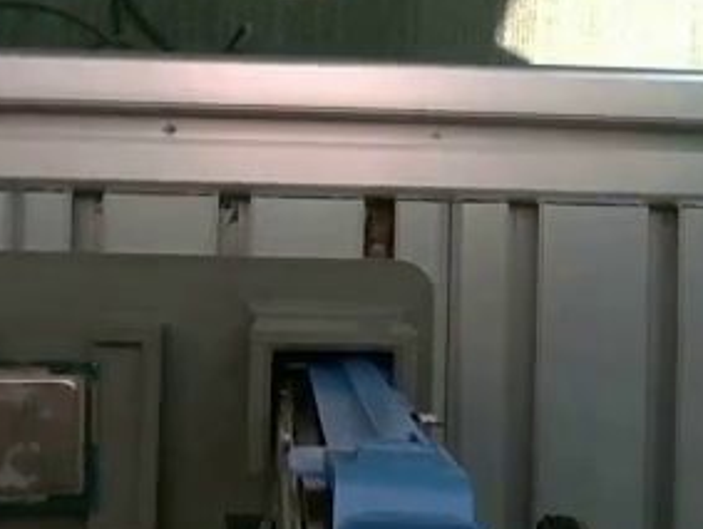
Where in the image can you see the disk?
(383, 438)

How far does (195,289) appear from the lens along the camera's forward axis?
0.858 feet

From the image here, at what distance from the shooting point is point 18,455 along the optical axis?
0.820 ft

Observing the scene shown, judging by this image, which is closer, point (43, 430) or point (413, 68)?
point (43, 430)

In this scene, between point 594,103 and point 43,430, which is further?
point 594,103

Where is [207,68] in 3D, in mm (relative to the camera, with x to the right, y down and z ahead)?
(-40, -54, 267)

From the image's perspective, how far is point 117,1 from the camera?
1.09 m

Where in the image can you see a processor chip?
(23, 433)

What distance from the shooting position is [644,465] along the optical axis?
0.917 ft

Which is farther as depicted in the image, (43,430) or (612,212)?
(612,212)

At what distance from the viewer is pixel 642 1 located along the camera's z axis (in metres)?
1.12

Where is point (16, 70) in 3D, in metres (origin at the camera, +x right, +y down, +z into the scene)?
(-0.092, -0.053, 0.265)

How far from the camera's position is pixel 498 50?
3.669 ft

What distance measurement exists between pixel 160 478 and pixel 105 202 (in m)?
0.07

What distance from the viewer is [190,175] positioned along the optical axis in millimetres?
269

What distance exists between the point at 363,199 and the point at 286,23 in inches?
34.36

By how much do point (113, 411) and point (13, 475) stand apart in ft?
0.09

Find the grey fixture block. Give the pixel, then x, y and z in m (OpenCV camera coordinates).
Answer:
(182, 316), at (-0.044, 0.013, 0.260)

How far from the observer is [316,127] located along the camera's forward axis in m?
0.27

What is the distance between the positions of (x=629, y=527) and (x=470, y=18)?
0.91 meters
